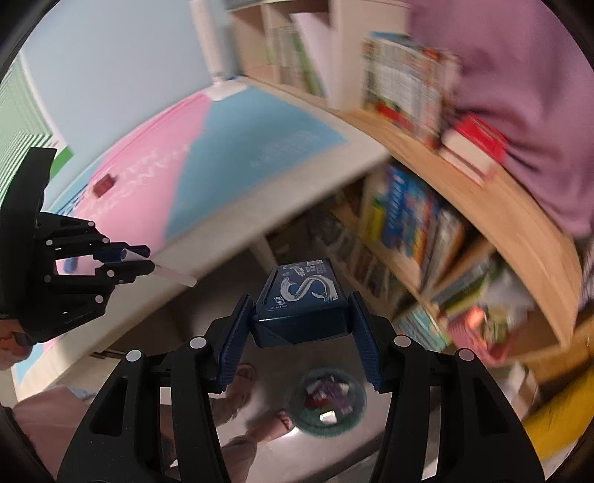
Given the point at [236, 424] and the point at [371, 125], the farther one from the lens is the point at [236, 424].
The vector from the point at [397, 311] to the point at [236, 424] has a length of 88 cm.
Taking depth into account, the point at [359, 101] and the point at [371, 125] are 8 cm apart.
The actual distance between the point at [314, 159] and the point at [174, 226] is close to 25 cm.
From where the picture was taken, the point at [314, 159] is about 35 cm away.
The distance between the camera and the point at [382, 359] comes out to 7 cm.
